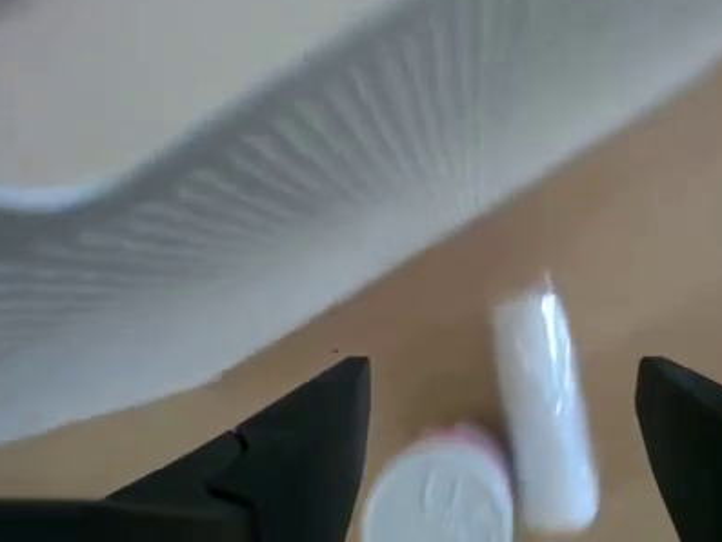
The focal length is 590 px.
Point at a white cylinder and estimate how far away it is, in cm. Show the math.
Pixel: (544, 408)
Edges: (523, 295), (566, 531)
Size in pixels = √((566 - 523)² + (531 - 295)²) = 240 px
True size ≈ 8.1 cm
Distance from the camera = focal length · true size / size in pixels = 590 · 8.1 / 240 = 19.9 cm
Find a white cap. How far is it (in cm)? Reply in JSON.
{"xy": [439, 510], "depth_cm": 15.0}
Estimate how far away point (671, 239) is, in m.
0.230
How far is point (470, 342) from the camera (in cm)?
22.8
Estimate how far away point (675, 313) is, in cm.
22.6
